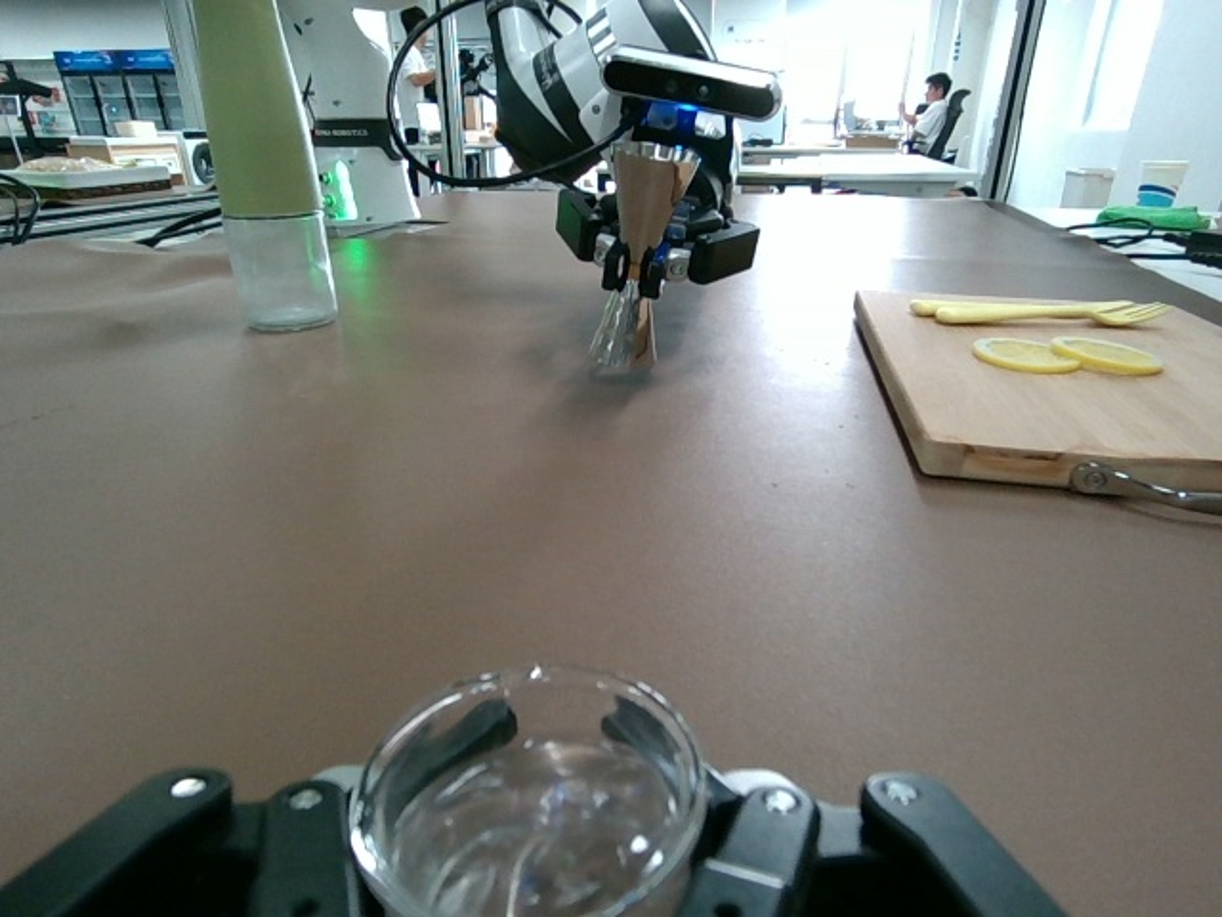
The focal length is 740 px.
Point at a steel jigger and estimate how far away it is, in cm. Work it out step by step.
Location: (655, 172)
Endpoints: (632, 368), (656, 144)
Span in pixels = sqrt((656 - 632)^2 + (368 - 144)^2) = 225 px
Physical span: about 13.1 cm
Depth = focal length * physical span / span in pixels = 740 * 13.1 / 225 = 43.1 cm
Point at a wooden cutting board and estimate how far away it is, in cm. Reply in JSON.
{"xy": [982, 421], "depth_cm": 33.8}
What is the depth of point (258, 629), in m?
0.227
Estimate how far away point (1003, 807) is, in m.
0.166
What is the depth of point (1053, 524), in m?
0.285
